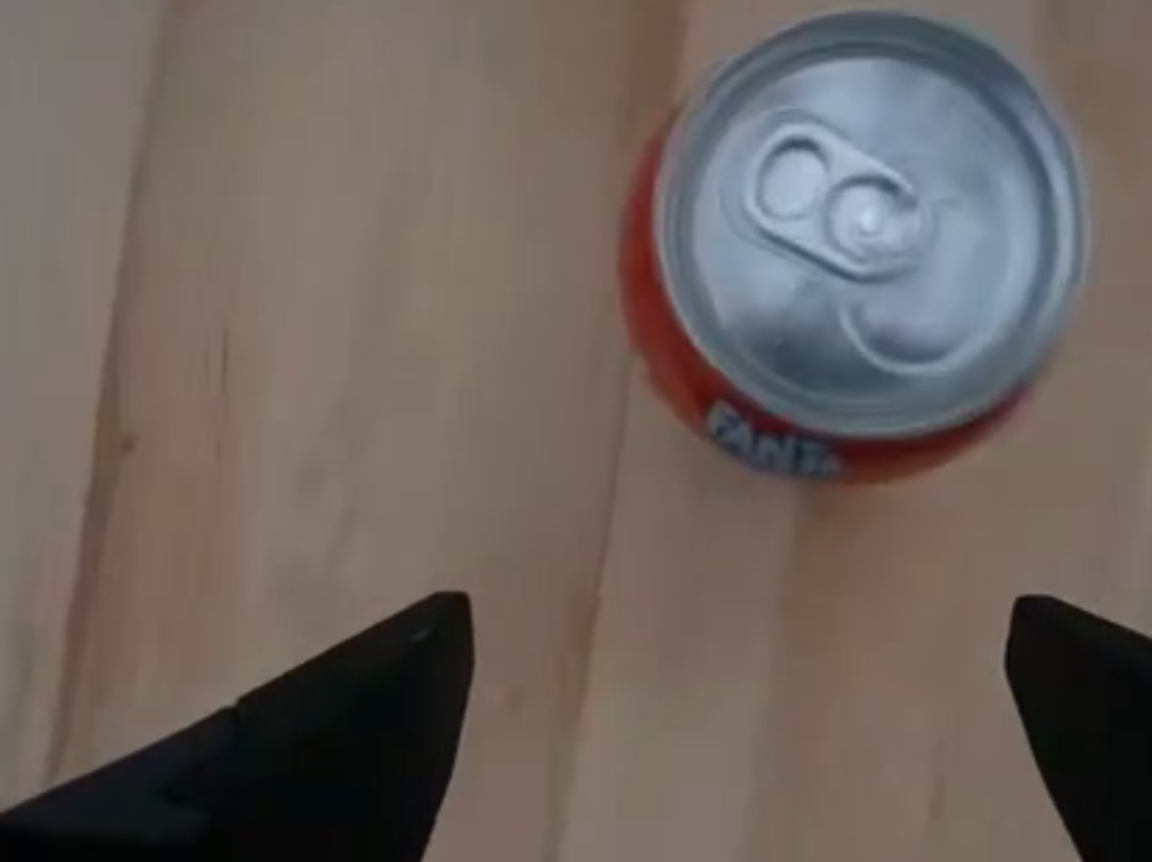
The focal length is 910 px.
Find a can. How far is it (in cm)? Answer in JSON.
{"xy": [857, 249], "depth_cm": 11.6}
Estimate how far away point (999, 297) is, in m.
0.116
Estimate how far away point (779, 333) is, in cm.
11.6
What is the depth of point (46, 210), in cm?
24.0
